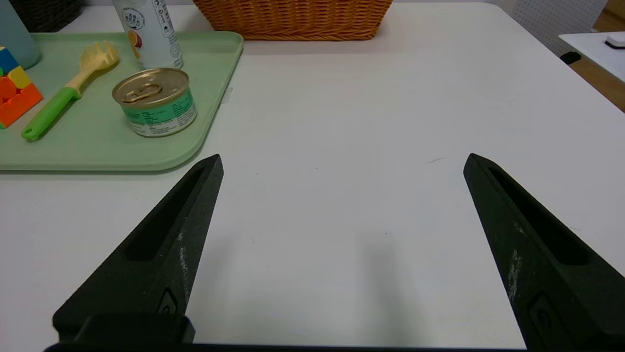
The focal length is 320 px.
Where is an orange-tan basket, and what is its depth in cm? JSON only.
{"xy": [265, 20], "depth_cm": 41.6}
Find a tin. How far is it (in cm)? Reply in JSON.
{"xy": [153, 97], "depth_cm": 26.8}
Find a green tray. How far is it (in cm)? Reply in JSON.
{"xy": [90, 142], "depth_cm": 27.6}
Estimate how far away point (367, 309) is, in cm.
17.4
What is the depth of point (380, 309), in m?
0.17
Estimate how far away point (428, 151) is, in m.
0.27
